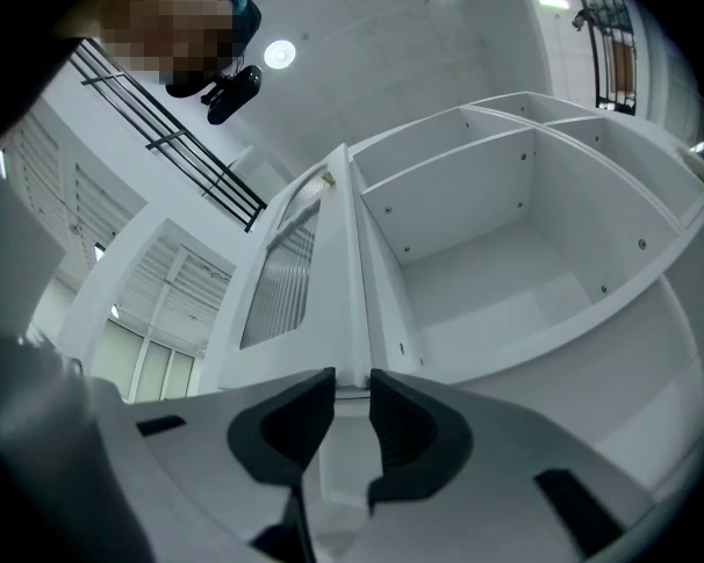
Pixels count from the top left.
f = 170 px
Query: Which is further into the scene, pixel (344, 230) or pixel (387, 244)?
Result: pixel (387, 244)
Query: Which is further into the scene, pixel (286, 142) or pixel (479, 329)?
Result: pixel (286, 142)
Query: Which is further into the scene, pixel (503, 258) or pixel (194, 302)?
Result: pixel (194, 302)
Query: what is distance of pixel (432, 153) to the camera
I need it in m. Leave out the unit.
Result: 0.494
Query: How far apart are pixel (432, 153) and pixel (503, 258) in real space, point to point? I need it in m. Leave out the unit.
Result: 0.423
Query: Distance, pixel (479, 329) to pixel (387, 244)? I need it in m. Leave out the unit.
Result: 0.274
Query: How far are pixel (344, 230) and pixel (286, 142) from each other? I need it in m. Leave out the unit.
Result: 4.614
